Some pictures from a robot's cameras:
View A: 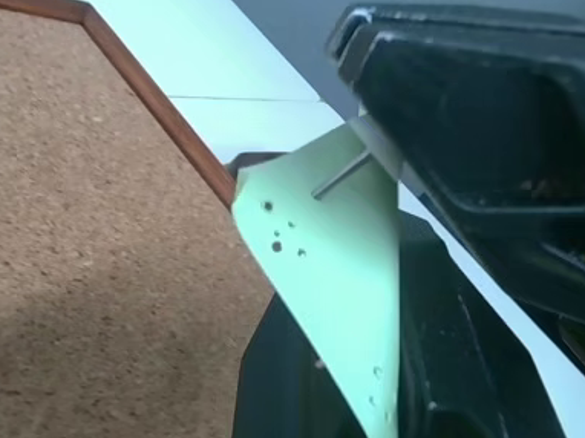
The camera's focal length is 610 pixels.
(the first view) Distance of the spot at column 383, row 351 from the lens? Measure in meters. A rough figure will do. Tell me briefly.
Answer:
Roughly 0.06 m.
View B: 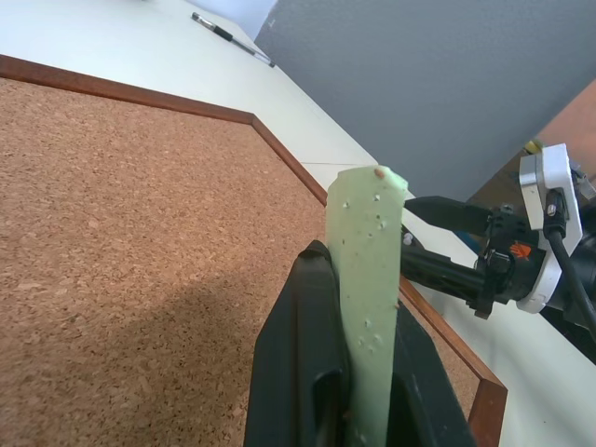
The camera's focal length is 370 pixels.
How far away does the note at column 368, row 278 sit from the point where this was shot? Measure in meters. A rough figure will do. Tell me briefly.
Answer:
I'd say 0.06 m.
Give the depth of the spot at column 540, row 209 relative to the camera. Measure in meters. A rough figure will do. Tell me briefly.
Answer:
About 0.22 m.
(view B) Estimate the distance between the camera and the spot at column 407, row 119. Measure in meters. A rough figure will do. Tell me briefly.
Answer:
Somewhere near 0.75 m.
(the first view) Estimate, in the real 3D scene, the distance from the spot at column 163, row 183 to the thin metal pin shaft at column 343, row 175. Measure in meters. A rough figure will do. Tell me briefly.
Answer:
That's roughly 0.18 m.
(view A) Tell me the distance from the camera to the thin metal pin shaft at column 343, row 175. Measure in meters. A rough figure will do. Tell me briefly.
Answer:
0.07 m.
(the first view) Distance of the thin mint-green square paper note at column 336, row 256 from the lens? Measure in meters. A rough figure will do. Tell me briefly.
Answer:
0.07 m.
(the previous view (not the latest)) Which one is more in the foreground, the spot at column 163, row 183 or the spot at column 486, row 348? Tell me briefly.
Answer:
Looks like the spot at column 486, row 348.
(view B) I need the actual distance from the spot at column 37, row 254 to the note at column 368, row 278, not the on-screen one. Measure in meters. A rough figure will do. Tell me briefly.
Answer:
Around 0.11 m.
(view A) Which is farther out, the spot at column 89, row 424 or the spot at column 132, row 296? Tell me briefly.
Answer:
The spot at column 132, row 296, it's more distant.
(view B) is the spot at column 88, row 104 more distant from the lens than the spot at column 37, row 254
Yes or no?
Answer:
yes
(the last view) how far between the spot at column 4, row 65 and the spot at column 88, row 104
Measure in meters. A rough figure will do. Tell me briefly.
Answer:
~0.04 m
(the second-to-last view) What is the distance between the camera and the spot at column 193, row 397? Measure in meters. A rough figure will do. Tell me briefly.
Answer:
Maybe 0.17 m.
